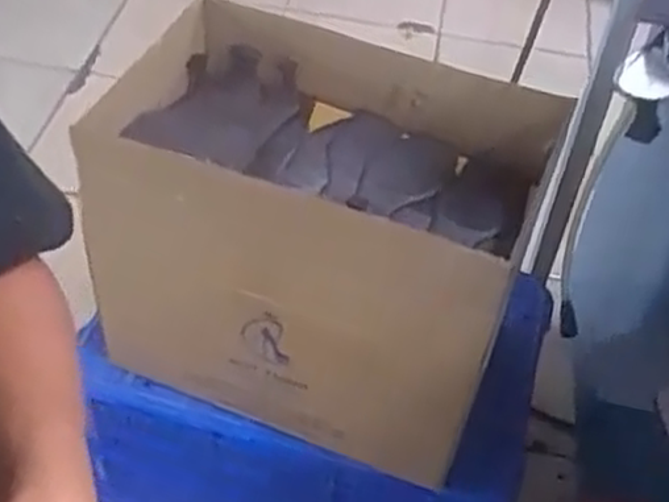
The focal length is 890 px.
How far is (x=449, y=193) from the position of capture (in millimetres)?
988

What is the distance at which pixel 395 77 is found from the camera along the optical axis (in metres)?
1.008

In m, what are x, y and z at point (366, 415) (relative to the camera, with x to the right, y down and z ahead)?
(0.036, 0.184, 0.989)

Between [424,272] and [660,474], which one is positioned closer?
[424,272]

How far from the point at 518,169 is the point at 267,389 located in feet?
1.230

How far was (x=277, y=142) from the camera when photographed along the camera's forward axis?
100.3 cm

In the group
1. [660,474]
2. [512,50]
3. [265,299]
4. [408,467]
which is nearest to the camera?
[265,299]

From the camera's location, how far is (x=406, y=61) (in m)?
0.998

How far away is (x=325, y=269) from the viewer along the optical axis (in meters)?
0.860

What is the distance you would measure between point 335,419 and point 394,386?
0.114 m

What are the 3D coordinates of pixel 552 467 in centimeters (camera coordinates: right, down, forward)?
(33.8, 33.5, 136.7)

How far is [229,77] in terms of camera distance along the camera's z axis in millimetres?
1059

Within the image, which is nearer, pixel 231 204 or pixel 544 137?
pixel 231 204

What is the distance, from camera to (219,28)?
1058 mm

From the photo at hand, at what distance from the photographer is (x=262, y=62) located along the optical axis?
104.5 centimetres

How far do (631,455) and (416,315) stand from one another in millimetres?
622

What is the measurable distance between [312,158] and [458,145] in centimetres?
16.9

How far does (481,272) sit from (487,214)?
0.653 feet

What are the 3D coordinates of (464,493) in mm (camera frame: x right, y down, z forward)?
(149, 278, 1010)

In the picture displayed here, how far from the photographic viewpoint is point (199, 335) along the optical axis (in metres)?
0.996

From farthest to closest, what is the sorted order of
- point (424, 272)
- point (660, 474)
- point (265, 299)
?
point (660, 474) → point (265, 299) → point (424, 272)

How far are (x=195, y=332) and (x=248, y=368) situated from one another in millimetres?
71

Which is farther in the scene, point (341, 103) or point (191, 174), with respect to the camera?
point (341, 103)
